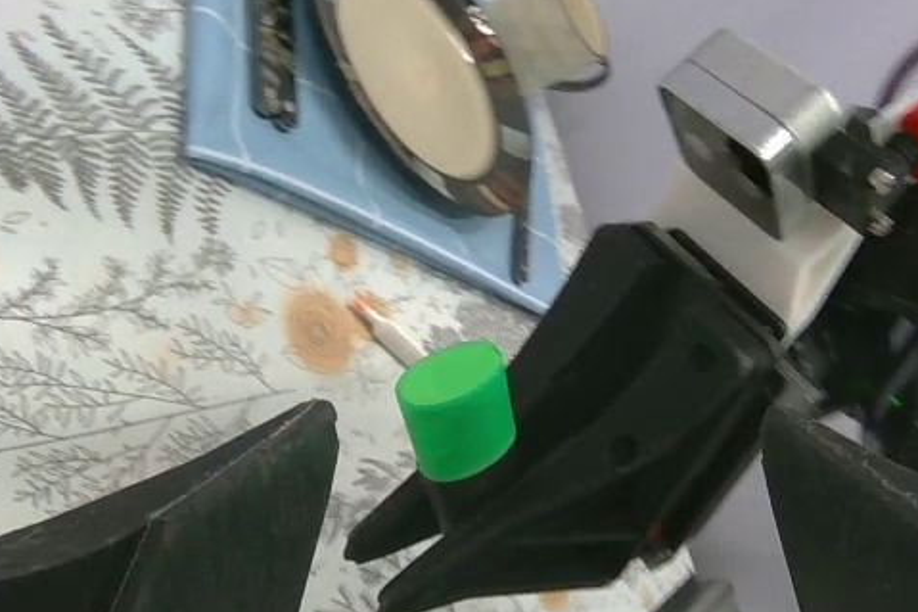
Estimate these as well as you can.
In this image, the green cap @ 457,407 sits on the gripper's left.
